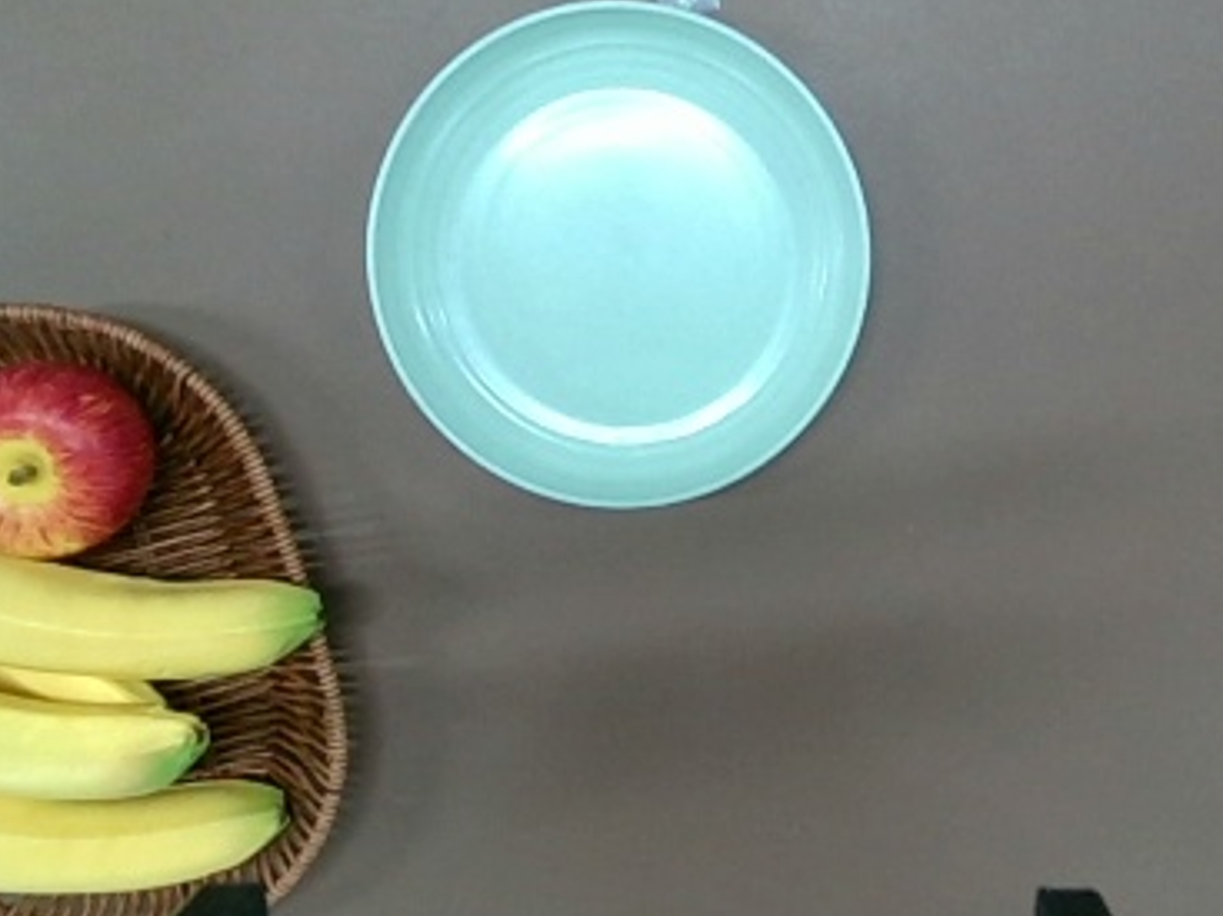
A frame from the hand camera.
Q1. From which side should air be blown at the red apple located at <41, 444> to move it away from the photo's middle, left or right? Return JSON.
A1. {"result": "right"}

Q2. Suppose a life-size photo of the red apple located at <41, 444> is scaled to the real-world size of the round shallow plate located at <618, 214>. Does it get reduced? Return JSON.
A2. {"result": "no"}

